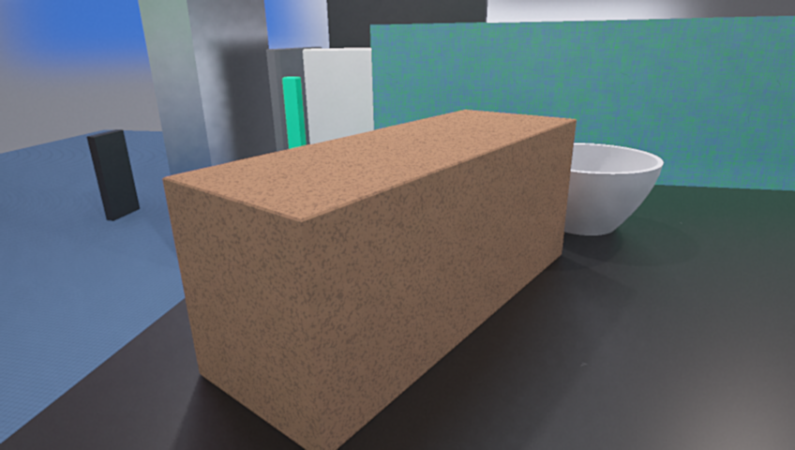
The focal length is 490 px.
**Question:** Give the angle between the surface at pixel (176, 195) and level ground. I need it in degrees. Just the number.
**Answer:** 90

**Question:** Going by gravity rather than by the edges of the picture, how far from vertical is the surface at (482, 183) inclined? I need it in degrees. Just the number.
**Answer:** 0

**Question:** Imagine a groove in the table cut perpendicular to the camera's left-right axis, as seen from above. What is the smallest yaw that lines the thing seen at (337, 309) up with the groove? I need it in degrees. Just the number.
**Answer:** 39

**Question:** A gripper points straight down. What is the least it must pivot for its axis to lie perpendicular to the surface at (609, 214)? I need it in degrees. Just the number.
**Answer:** 61

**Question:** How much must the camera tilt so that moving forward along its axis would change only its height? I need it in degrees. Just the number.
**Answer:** 69

